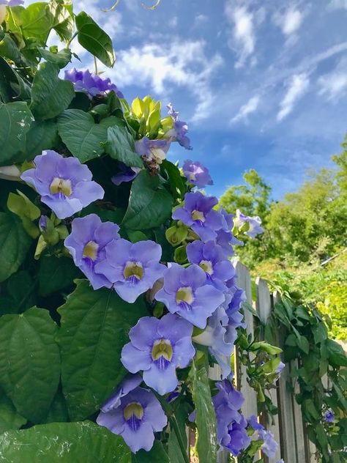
How far back from the lens is the large green leaf located at (93,346)? Give it in inches. Round it. Number only.
26

How far back from the lens is the purple flower located at (62,183)? Give it in inches. Round it. Number only.
27

How far back from the lens is the flower cluster located at (155,278)? Give it in inches. Round it. Number only.
28

How far back from the lens is the point at (83,39)? Give it in inches. Round it. Number only.
34

